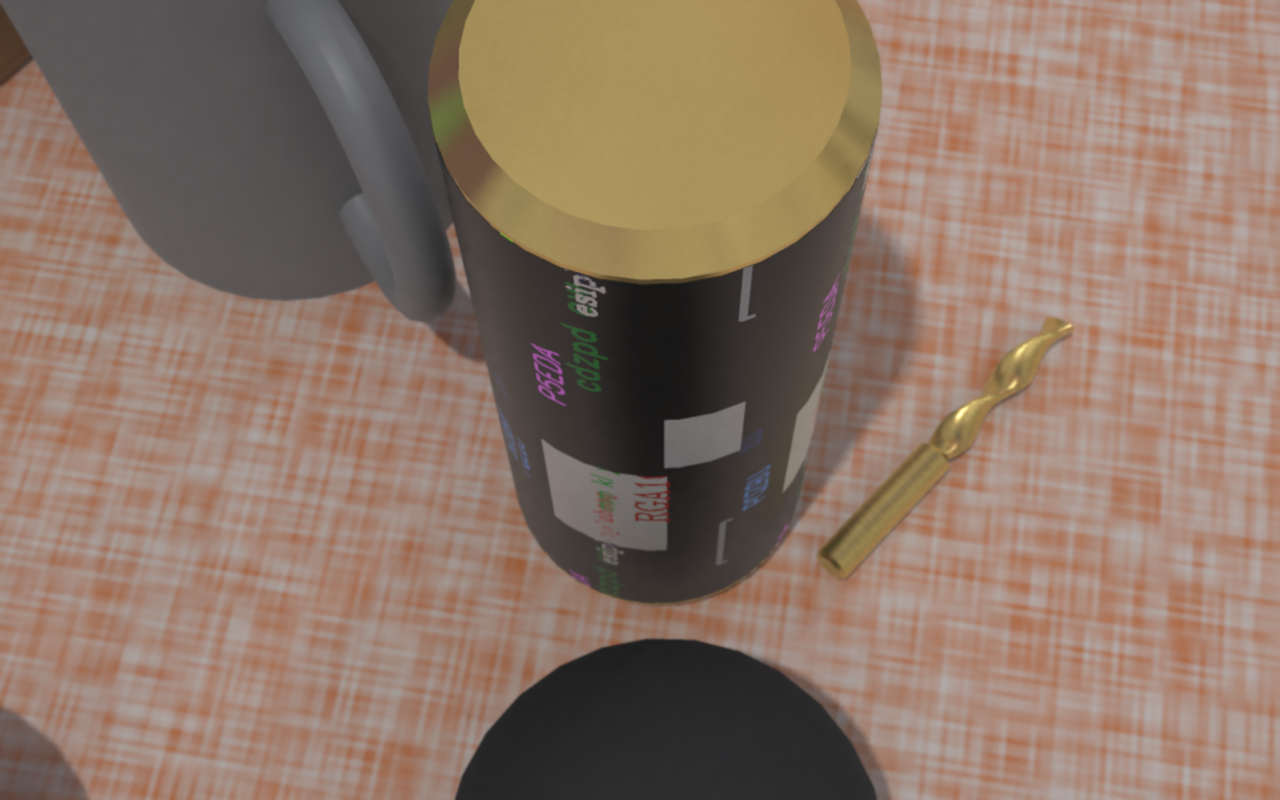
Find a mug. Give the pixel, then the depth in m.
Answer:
(262,138), 0.279 m

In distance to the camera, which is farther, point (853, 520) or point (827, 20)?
point (853, 520)

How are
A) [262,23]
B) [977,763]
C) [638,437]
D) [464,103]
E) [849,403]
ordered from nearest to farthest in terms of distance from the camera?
[464,103]
[638,437]
[262,23]
[977,763]
[849,403]

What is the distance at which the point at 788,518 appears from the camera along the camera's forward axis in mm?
300

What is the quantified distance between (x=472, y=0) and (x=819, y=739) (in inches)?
4.52

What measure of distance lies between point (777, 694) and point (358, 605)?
0.310 ft

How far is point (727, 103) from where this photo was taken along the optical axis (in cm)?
19.0

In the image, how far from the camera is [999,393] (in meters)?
0.314

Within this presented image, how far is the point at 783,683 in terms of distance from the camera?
0.250m

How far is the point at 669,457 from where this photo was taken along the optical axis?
23.5cm

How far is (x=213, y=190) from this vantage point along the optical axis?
0.293 meters

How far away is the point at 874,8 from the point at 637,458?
0.524 ft

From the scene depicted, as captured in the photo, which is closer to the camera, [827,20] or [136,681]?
[827,20]

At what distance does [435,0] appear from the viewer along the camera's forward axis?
0.929ft

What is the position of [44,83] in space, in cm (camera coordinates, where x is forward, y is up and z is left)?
(35.2, 6.6, 12.5)

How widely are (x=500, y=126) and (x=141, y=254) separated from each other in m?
0.169

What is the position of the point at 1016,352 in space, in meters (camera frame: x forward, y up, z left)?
(0.319, 0.009, -0.071)

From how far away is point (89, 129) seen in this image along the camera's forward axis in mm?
291
